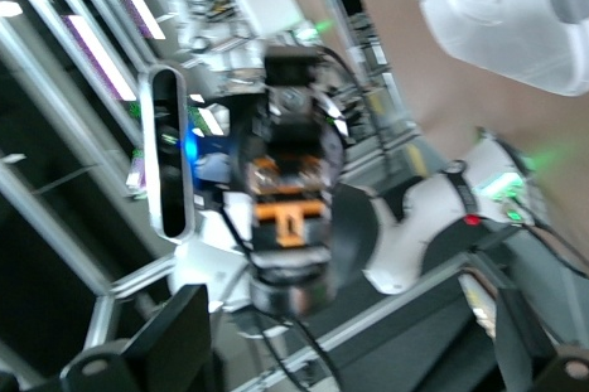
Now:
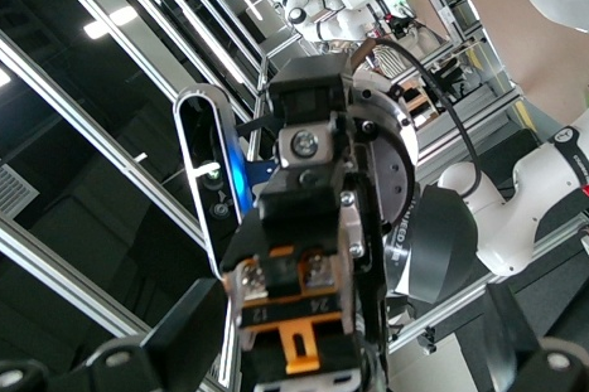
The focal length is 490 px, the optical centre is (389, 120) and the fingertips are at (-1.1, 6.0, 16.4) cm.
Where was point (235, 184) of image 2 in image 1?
[187, 153]
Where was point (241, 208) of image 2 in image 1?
[193, 175]
